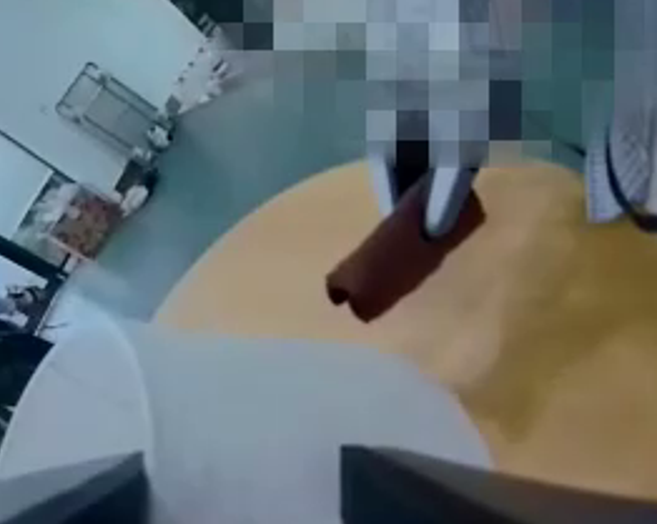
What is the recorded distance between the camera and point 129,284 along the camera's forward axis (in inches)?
97.47

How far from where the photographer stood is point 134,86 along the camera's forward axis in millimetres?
3260

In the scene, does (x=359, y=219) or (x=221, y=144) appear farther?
(x=221, y=144)

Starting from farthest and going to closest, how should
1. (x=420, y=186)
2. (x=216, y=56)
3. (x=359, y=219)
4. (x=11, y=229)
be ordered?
(x=216, y=56) > (x=11, y=229) > (x=359, y=219) > (x=420, y=186)

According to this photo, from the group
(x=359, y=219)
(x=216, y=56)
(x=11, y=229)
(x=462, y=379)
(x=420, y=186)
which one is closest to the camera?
(x=420, y=186)

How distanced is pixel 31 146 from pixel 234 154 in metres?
1.997

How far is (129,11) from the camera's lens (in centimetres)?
305.8

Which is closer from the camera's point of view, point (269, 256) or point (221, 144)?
point (269, 256)

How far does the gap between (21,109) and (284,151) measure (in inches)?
99.05

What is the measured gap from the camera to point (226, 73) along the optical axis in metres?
3.489

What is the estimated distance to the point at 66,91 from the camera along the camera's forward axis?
2.778 meters

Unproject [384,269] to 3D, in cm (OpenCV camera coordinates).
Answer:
(4.6, 0.6, 31.3)

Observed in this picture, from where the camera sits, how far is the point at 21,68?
2.421 meters

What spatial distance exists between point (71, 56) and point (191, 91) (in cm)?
125.4

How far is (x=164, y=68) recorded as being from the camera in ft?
11.380

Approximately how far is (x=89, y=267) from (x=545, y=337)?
3.598 meters

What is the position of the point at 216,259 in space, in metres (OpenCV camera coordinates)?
(-0.232, -0.006, 0.768)

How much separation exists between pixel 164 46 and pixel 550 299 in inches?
167.88

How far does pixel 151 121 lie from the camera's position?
3444 millimetres

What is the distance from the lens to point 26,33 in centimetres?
237.4

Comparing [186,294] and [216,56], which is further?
[216,56]

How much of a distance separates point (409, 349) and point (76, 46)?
12.947ft

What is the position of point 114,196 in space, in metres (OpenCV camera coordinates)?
(-2.060, -0.661, 3.257)
